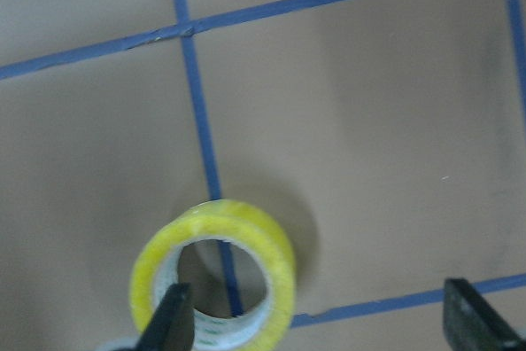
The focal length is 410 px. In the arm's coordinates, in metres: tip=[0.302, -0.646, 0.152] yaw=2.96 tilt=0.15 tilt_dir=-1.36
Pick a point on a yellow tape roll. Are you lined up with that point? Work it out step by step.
Yellow tape roll: pixel (235, 222)
Where the gripper would land: (313, 220)
Gap right in the picture ≈ -0.051 m
Gap up in the picture ≈ 0.008 m
Picture right, in the arm's axes = (cos(yaw), sin(yaw)) = (cos(2.96), sin(2.96)) = (-0.984, 0.181)
Picture up, in the arm's axes = (-sin(yaw), cos(yaw)) = (-0.181, -0.984)
Move = gap right * picture right + gap up * picture up = -0.051 * (-0.984, 0.181) + 0.008 * (-0.181, -0.984) = (0.049, -0.017) m
Goal = tip + move = (0.302, -0.646) + (0.049, -0.017) = (0.351, -0.663) m
Distance to move = sqrt(0.049^2 + (-0.017)^2) = 0.052 m
Lined up (within 0.02 m)? 0.052 >= 0.02, so no
